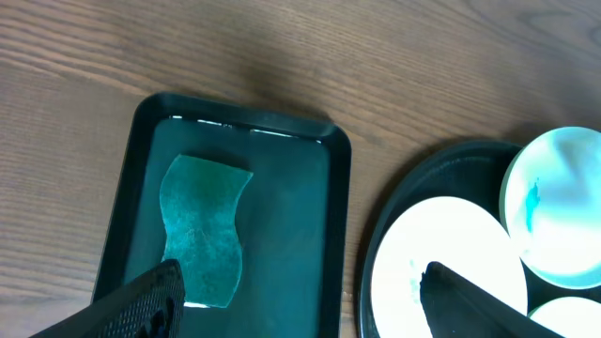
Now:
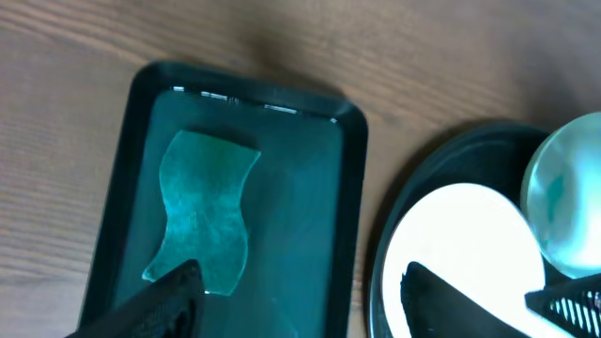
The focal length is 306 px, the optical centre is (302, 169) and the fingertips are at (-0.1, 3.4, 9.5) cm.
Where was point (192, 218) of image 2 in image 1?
[190, 235]
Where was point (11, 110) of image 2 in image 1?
[23, 140]
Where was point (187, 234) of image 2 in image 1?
[185, 250]
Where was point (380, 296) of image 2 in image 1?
[370, 307]
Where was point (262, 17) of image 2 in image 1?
[253, 51]
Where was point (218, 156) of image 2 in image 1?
[213, 177]
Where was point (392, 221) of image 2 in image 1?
[378, 233]
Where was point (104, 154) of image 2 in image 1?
[109, 179]
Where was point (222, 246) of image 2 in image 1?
[218, 261]
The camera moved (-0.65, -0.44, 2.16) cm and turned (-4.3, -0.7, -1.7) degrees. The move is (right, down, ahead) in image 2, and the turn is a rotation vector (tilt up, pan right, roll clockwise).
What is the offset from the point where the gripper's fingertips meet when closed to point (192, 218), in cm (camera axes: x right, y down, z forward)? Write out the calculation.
Same point in image 1: (190, 235)
Lens distortion: small
Corrected for the turn = (190, 235) rotated by (4.3, 0.7, 1.7) degrees = (194, 208)
Disparity in y = 208 - 218 = -10 px
Pixels from centre = 208 - 169 = 39 px
Depth = (focal length × move down - pixels from centre × move ahead) / disparity = (306 × (-0.44) - 39 × 2.16) / (-10) = (-134.64 - 84.24) / (-10) = -218.88 / (-10) = 21.9 cm
Right of the camera = (x - centre x) × depth / focal length = (192 - 302) × 21.9 / 306 = -7.9 cm
Down from the camera = (y - centre y) × depth / focal length = (218 - 169) × 21.9 / 306 = 3.5 cm
Offset = (right, down, depth) - fingertips = (-7.9, 3.5, 21.9) - (-0.1, 3.4, 9.5) = (-7.8, 0.1, 12.4) cm
If I closed now, would that point be between the fingertips? no
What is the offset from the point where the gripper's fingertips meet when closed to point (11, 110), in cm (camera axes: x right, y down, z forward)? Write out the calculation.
Same point in image 1: (23, 140)
Lens distortion: small
Corrected for the turn = (23, 140) rotated by (4.3, 0.7, 1.7) degrees = (28, 109)
Disparity in x = 28 - 11 = 17 px
Pixels from centre = 28 - 302 = -274 px
Depth = (focal length × move right - pixels from centre × move ahead) / disparity = (306 × (-0.65) - (-274) × 2.16) / 17 = (-198.9 - (-591.84)) / 17 = 392.94 / 17 = 23.1 cm
Right of the camera ≈ -22.3 cm
Down from the camera ≈ -4.5 cm
Offset = (right, down, depth) - fingertips = (-22.3, -4.5, 23.1) - (-0.1, 3.4, 9.5) = (-22.2, -7.9, 13.6) cm
If I closed now, would that point be between the fingertips? no
